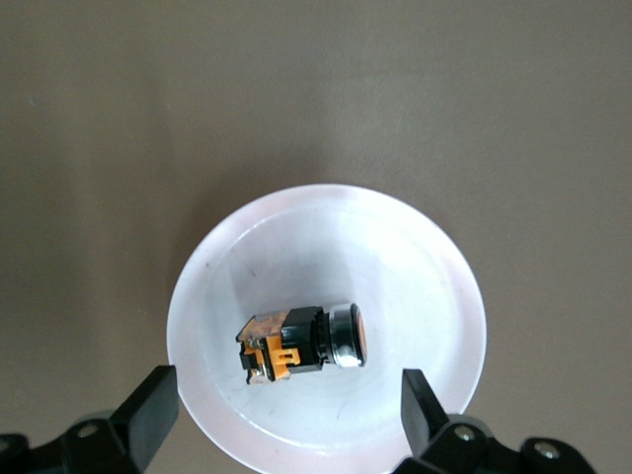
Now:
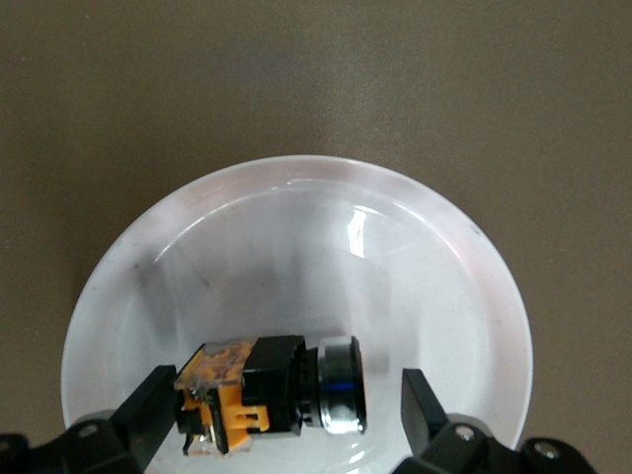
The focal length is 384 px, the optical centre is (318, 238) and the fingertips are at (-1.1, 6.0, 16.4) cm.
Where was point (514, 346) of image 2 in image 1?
[474, 308]
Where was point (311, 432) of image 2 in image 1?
[329, 366]
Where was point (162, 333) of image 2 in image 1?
[226, 308]
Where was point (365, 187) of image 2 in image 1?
[358, 202]
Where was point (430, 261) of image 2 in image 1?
[408, 250]
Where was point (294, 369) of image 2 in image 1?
[314, 325]
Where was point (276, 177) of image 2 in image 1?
[296, 199]
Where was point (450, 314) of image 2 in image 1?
[427, 287]
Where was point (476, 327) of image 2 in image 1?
[446, 296]
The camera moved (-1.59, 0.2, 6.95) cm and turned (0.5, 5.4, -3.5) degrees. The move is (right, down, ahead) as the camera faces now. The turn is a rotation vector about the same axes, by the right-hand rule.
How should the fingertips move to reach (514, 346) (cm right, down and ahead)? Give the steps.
Match in image 1: (474, 308)
Lens distortion: small
Corrected for the turn = (474, 308) rotated by (-0.5, -5.4, 3.5) degrees = (429, 317)
Parallax in x = 429 − 514 = -85 px
Pixels from centre = 429 − 318 = 111 px
Depth = (focal length × move right − pixels from centre × move ahead) ÷ parallax = (384 × (-1.59) − 111 × 6.95) ÷ (-85) = (-610.56 − 771.45) ÷ (-85) = -1382.01 ÷ (-85) = 16.3 cm
Right of the camera = (x − centre x) × depth ÷ focal length = (514 − 318) × 16.3 ÷ 384 = 8.3 cm
Down from the camera = (y − centre y) × depth ÷ focal length = (346 − 238) × 16.3 ÷ 384 = 4.6 cm
Offset = (right, down, depth) − fingertips = (8.3, 4.6, 16.3) − (-1.1, 6.0, 16.4) = (9.4, -1.4, -0.1) cm
Would the fingertips close on that exact spot? no
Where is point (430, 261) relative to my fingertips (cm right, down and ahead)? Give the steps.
Match in image 1: (408, 250)
Lens distortion: small
Corrected for the turn = (408, 250) rotated by (-0.5, -5.4, 3.5) degrees = (370, 257)
Parallax in x = 370 − 430 = -60 px
Pixels from centre = 370 − 318 = 52 px
Depth = (focal length × move right − pixels from centre × move ahead) ÷ parallax = (384 × (-1.59) − 52 × 6.95) ÷ (-60) = (-610.56 − 361.4) ÷ (-60) = -971.96 ÷ (-60) = 16.2 cm
Right of the camera = (x − centre x) × depth ÷ focal length = (430 − 318) × 16.2 ÷ 384 = 4.7 cm
Down from the camera = (y − centre y) × depth ÷ focal length = (261 − 238) × 16.2 ÷ 384 = 1.0 cm
Offset = (right, down, depth) − fingertips = (4.7, 1.0, 16.2) − (-1.1, 6.0, 16.4) = (5.8, -5.0, -0.2) cm
Would the fingertips close on that exact spot? no
